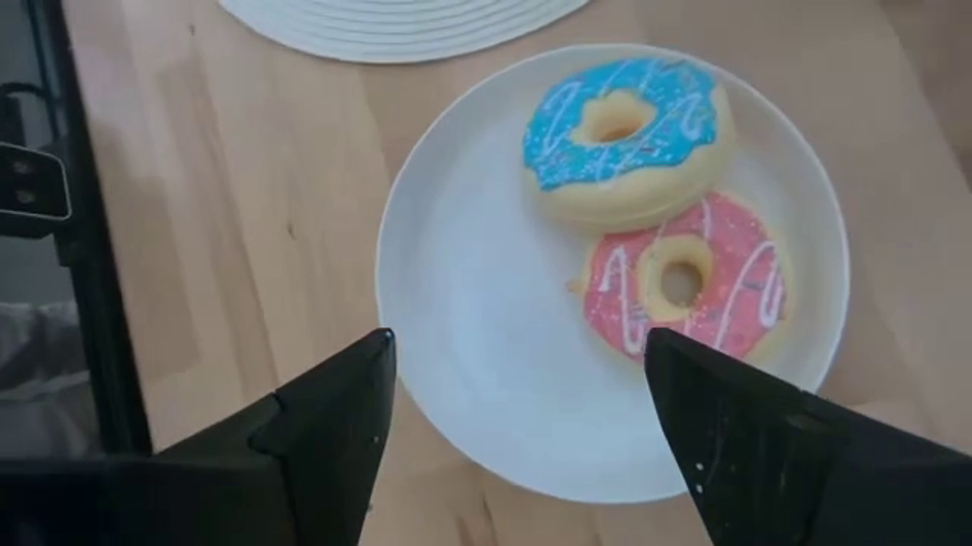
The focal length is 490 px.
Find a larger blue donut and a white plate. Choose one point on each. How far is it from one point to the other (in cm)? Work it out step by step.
Larger blue donut: pixel (673, 84), depth: about 18.5 cm
White plate: pixel (538, 402), depth: about 22.7 cm
Gap across the image: about 14.0 cm
Depth gap = 22.7 - 18.5 = 4.2 cm
Total distance = sqrt(gap across the image^2 + depth gap^2) = sqrt(14.0^2 + 4.2^2) = 14.6 cm
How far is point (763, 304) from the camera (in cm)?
18.3
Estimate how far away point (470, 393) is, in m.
0.231
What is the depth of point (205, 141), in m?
0.290
